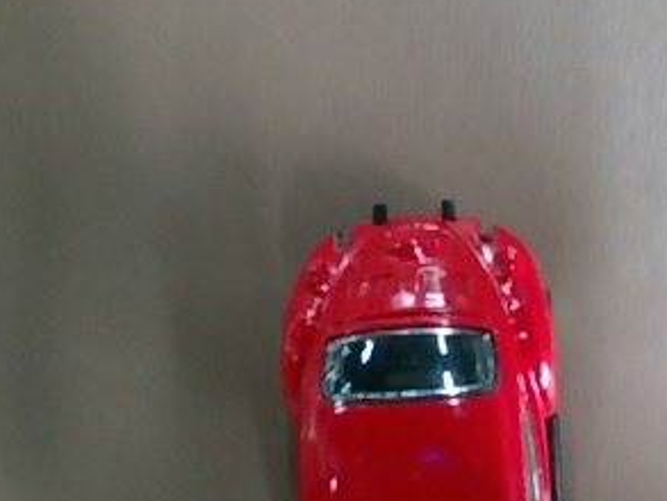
How far from the camera would you say the toy near (422, 431) is?
A. 5.0 inches
B. 7.5 inches
A. 5.0 inches
How far from the camera would you say the spot at (17, 474) is?
A. 9.6 inches
B. 6.9 inches
B. 6.9 inches
How far from the camera would you say the spot at (299, 376) is?
A. 3.2 inches
B. 5.4 inches
B. 5.4 inches
How far from the camera would you say the spot at (119, 35) is?
A. 24.3 inches
B. 12.5 inches
C. 3.3 inches
D. 6.4 inches
D. 6.4 inches
How far from the camera would you say the spot at (272, 17) is?
A. 6.1 inches
B. 3.7 inches
A. 6.1 inches
